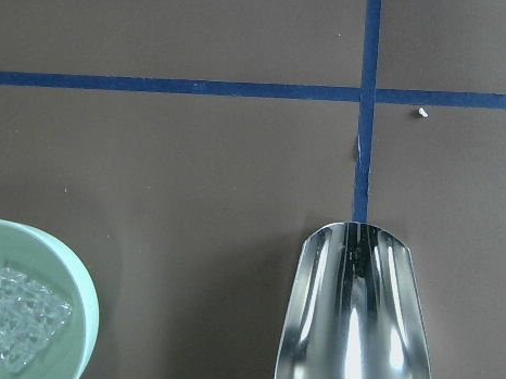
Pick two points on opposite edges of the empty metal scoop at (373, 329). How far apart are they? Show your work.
Real size ≈ 9.3 cm
Opposite edges: (282, 329), (424, 329)
Size in the image = 424 - 282 = 142 px
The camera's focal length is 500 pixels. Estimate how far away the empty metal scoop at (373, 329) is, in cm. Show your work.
Distance from the camera = focal length · real size / size in the image = 500 · 9.3 / 142 = 32.7 cm
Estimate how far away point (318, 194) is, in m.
0.354
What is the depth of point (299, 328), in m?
0.328
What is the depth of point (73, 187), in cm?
37.0
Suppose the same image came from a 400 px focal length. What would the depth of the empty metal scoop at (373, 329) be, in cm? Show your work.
Distance from the camera = focal length · real size / size in the image = 400 · 9.3 / 142 = 26.2 cm
